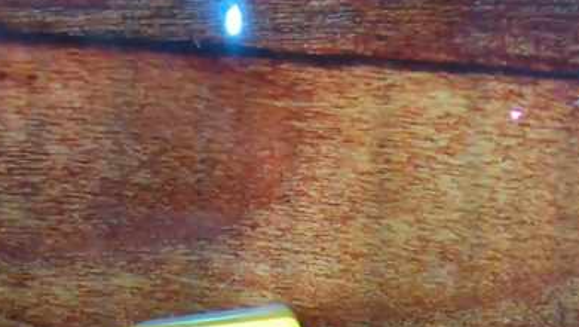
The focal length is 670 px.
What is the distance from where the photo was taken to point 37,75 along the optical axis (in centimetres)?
30.4

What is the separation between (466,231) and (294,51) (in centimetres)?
11.1

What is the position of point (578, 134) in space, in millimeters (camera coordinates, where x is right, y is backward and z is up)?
(126, -310, 13)

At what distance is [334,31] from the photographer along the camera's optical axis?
12.28 inches

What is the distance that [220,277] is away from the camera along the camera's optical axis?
11.64 inches

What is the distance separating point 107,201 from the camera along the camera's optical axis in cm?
29.8

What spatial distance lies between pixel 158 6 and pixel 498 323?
207 mm

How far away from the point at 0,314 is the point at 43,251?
3.4cm

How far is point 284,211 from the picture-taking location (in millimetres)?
301

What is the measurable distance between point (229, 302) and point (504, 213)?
0.126m

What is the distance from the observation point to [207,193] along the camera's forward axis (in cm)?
30.0

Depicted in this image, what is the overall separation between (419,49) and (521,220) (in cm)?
8.8

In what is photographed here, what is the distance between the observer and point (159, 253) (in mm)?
296

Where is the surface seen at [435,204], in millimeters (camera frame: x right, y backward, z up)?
(64, -304, -18)

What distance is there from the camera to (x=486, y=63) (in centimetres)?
31.2

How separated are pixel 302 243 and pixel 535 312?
10.3cm

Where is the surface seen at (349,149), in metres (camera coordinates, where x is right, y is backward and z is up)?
(0.027, -0.305, 0.006)

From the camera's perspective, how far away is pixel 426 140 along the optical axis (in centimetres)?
30.7
